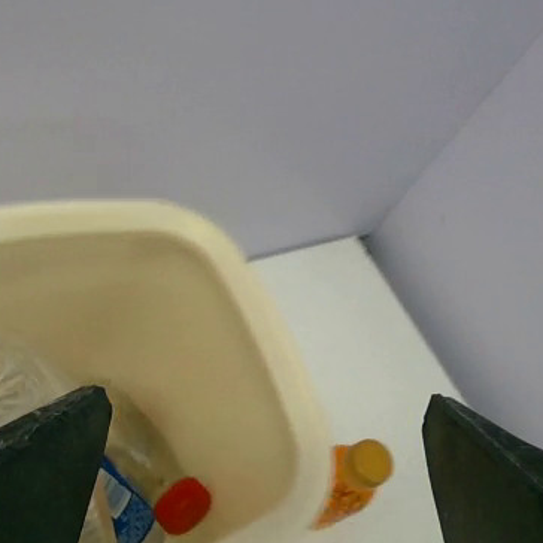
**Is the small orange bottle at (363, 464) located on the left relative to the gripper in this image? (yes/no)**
No

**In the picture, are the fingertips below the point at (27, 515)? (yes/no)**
No

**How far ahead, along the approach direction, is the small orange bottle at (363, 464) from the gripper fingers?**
14.9 cm

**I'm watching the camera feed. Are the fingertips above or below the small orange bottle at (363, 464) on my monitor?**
Above

